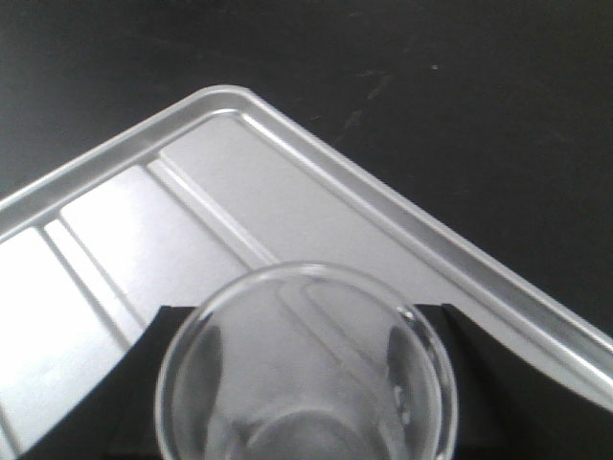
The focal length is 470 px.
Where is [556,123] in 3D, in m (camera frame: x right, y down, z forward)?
(0.109, -0.041, 0.211)

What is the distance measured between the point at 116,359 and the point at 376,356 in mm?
82

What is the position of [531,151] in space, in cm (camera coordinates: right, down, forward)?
(9.3, -2.7, 20.1)

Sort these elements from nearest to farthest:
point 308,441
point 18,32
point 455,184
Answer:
point 308,441
point 455,184
point 18,32

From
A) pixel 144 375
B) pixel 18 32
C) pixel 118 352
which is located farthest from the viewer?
pixel 18 32

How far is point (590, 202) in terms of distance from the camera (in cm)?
18.3

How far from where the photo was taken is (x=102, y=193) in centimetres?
18.8

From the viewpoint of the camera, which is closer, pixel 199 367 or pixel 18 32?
pixel 199 367

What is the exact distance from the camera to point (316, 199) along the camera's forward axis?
183 mm

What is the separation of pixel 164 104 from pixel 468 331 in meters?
0.182

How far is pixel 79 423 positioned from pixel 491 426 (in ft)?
0.216

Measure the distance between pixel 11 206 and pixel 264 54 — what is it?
141mm

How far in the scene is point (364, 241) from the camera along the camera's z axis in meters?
0.170

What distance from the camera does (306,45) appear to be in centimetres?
25.6

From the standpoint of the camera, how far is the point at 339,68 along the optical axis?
24.3cm

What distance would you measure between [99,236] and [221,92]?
8.4 cm

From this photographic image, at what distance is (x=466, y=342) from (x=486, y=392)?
12 millimetres

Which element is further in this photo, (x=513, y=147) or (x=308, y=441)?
(x=513, y=147)

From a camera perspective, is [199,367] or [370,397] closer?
[199,367]

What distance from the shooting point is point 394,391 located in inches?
4.32

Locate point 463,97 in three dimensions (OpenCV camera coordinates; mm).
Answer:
(73, -56, 225)

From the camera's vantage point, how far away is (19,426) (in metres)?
0.137

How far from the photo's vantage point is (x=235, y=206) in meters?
0.182
